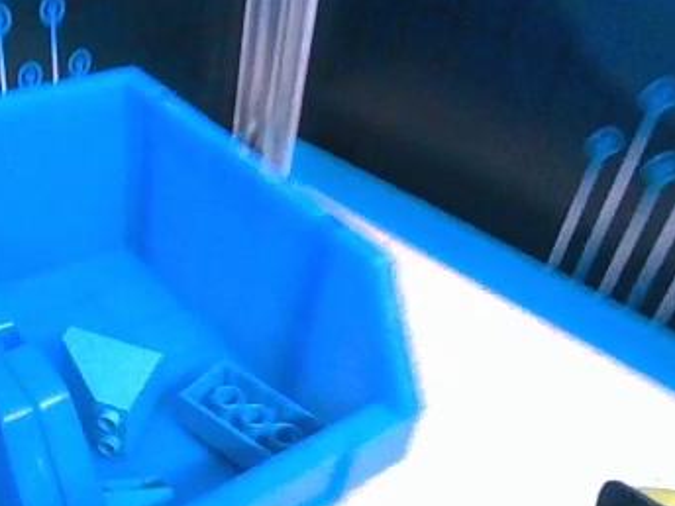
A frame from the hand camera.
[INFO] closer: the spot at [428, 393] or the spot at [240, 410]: The spot at [240, 410]
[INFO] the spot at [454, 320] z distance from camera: 46.8 cm
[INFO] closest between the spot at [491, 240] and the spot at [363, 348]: The spot at [363, 348]
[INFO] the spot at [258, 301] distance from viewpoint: 37.0 cm
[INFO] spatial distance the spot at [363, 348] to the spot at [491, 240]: 26.4 cm
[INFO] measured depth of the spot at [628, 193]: 49.0 cm
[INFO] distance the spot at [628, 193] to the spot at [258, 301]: 25.4 cm
